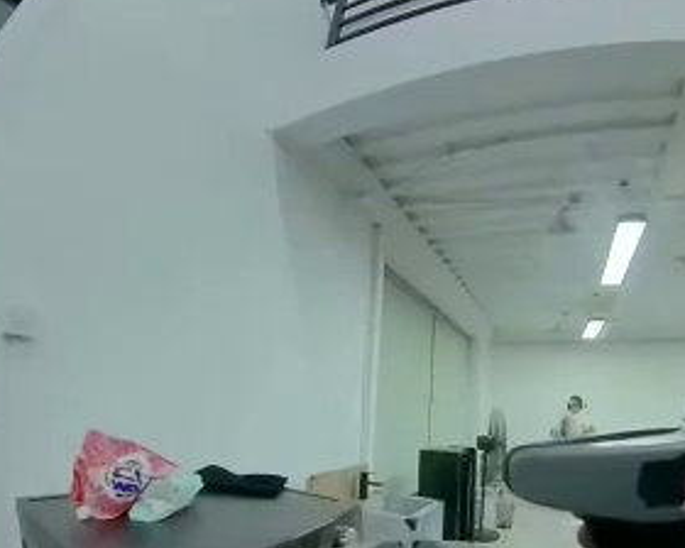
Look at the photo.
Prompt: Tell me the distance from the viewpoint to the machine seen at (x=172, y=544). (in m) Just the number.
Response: 0.47

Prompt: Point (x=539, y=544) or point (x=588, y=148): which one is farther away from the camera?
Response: point (x=539, y=544)

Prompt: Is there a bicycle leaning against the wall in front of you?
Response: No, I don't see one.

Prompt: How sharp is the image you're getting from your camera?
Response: It's rather soft and blurry, with little fine detail.

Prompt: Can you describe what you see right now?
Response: I see a white-walled indoor space with a pink package, a pale green item and a black item on a dark surface, and a room beyond with a standing fan, ceiling lights and a grey object close to me on the right.

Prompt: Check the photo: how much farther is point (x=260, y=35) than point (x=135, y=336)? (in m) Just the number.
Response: 0.76

